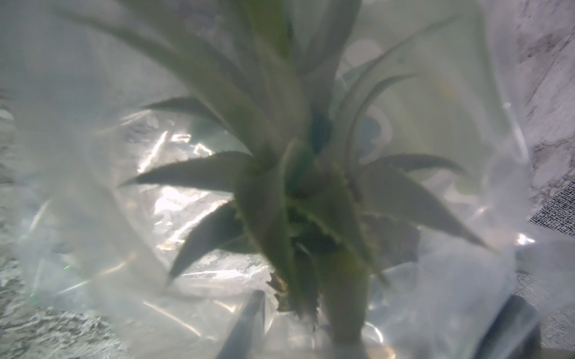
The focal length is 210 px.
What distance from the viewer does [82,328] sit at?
0.481ft

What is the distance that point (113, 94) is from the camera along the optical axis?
78 millimetres

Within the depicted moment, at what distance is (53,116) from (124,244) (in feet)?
0.230

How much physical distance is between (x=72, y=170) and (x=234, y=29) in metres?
0.086

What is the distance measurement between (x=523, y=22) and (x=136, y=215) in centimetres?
23.5

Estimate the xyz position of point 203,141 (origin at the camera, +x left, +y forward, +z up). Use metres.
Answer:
(0.040, 0.100, 0.017)

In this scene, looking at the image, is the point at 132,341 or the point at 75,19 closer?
the point at 75,19

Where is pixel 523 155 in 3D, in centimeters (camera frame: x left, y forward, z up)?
(-24.3, 21.2, 2.3)

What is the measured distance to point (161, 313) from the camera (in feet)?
0.554

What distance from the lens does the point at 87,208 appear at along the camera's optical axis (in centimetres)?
9.9

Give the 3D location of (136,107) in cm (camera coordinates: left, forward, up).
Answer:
(6.0, 8.2, 2.6)

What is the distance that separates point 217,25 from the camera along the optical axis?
0.077 meters

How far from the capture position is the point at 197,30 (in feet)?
0.250

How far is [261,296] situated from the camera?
199 mm

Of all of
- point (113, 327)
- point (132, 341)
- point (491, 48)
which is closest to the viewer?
point (491, 48)

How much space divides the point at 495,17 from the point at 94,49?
0.600 ft

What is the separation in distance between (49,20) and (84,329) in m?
0.183

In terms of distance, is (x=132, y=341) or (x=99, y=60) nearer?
(x=99, y=60)

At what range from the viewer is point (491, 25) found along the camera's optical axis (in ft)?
0.370

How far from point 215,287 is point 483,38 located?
9.40 inches

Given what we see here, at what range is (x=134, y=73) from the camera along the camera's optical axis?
0.250 feet

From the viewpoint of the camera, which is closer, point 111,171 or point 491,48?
point 111,171

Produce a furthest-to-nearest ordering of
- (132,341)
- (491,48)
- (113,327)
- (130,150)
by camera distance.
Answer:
(132,341) > (113,327) > (491,48) > (130,150)
